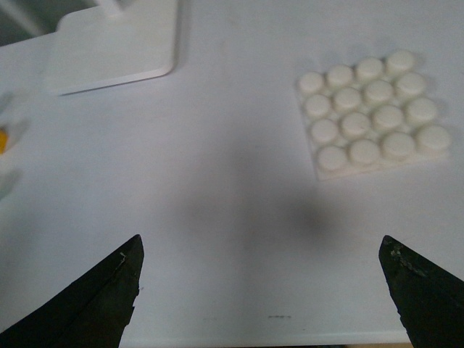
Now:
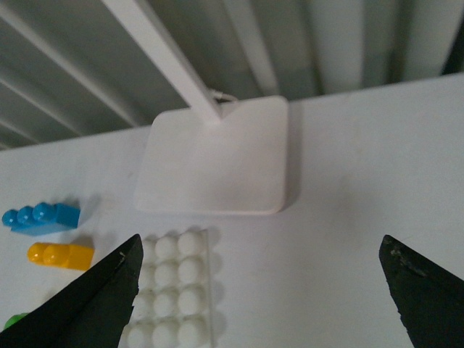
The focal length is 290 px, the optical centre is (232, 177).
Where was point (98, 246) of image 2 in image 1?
[13, 133]
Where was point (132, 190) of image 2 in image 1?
[43, 83]
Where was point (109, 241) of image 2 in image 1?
[23, 125]
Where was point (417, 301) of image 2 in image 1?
on the gripper
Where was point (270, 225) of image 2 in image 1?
[163, 83]
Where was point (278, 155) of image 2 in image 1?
[168, 29]
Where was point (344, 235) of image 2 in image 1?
[218, 79]
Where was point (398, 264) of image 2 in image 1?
on the gripper
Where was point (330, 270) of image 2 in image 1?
[208, 103]
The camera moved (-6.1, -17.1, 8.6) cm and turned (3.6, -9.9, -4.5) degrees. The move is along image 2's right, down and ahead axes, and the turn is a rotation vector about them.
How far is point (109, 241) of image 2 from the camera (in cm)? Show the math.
In image 1: (23, 125)
Lens distortion: small
Corrected for the turn = (23, 125) rotated by (-3.6, 9.9, 4.5) degrees = (96, 135)
Disparity in y = 135 − 241 = -106 px
Pixels from centre = 135 − 177 = -42 px
Depth = (focal length × move down − pixels from centre × move ahead) / disparity = (290 × (-17.1) − (-42) × 8.6) / (-106) = (-4959 − (-361.2)) / (-106) = -4597.8 / (-106) = 43.4 cm
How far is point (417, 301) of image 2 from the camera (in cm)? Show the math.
In image 1: it moves with the camera, so can't triangulate
Depth by eye ≈ 8.2 cm
